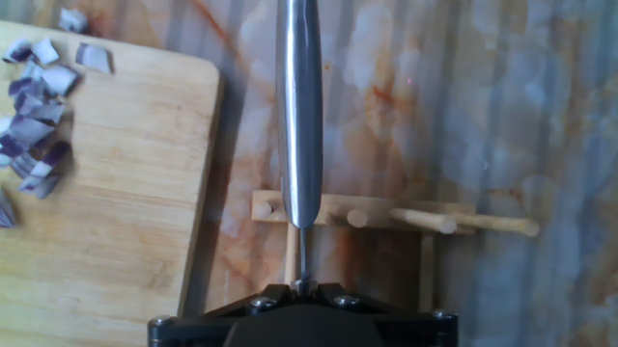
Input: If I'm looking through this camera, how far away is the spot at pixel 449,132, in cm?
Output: 32.0 centimeters
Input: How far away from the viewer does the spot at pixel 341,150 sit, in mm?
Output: 314 millimeters
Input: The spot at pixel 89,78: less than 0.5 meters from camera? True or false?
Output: true
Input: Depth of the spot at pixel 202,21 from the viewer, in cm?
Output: 31.2 centimeters
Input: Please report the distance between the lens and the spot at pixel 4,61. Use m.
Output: 0.282 meters
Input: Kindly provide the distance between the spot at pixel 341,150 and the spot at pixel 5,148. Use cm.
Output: 21.5 centimeters
